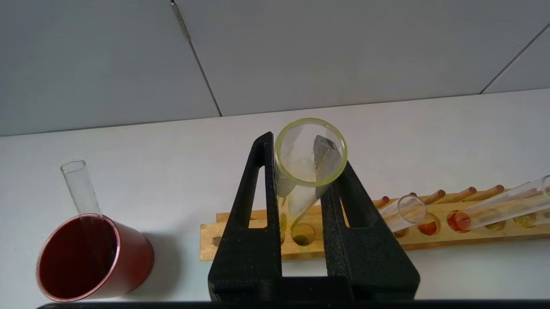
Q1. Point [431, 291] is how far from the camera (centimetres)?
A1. It's roughly 31.6 cm from the lens.

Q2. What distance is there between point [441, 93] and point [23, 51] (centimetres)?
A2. I get 54.8 cm.

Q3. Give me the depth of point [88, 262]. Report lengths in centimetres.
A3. The depth is 32.3 cm.

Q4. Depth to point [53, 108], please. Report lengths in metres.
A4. Roughly 0.397 m.

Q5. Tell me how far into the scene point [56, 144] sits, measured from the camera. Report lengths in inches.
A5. Looks like 17.5 in.

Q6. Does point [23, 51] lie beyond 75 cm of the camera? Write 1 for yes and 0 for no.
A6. 0

